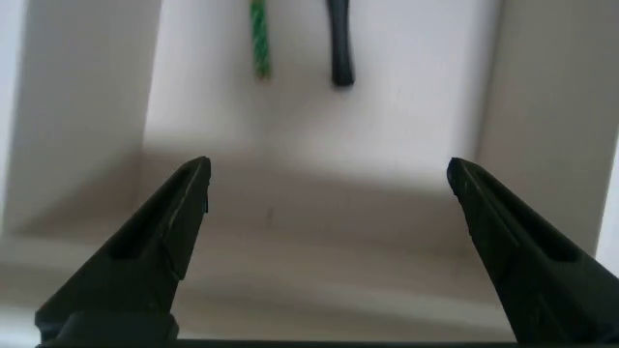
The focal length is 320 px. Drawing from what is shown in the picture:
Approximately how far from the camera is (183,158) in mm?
322

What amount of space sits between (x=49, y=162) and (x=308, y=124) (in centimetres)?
20.9

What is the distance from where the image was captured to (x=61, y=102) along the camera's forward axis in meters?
0.203

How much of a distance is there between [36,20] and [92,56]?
0.050 meters

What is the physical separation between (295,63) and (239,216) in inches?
6.50

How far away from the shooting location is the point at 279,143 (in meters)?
0.323

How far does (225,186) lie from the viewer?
32.4cm

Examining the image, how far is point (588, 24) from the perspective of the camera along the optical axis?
0.210 metres

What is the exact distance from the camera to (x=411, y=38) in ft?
1.040

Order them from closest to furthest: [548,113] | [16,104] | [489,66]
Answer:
1. [16,104]
2. [548,113]
3. [489,66]

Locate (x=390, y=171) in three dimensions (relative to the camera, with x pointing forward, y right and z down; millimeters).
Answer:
(324, 83, 0)

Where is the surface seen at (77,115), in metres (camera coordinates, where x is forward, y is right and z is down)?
(0.220, -0.161, -0.039)

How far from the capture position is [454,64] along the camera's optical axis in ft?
1.043

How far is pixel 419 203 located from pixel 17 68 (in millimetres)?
324

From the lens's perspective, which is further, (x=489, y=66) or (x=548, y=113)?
(x=489, y=66)

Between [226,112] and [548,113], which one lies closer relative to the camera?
[548,113]

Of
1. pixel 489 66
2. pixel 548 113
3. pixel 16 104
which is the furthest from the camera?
pixel 489 66

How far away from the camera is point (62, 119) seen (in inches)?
8.11

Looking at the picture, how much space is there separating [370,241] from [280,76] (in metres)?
0.191

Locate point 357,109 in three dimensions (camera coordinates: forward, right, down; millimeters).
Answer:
(321, 49, -63)

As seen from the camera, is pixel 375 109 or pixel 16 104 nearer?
pixel 16 104

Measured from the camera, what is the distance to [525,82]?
263 mm
